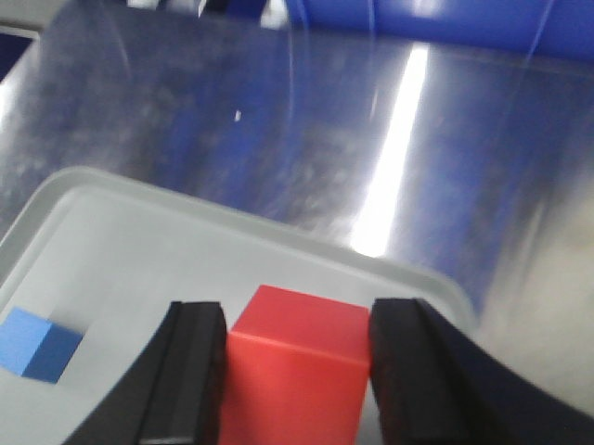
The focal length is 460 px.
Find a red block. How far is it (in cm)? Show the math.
Location: (298, 347)
Edges: (228, 364), (368, 375)
Size in the image = √((368 - 228)² + (375 - 364)²) = 140 px
Real size ≈ 3.2 cm
Depth = focal length × real size / size in the image = 460 × 3.2 / 140 = 10.5 cm
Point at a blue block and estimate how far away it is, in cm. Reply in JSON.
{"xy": [38, 348], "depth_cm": 30.3}
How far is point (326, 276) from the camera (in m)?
0.330
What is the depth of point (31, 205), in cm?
41.3
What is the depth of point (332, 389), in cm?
10.6
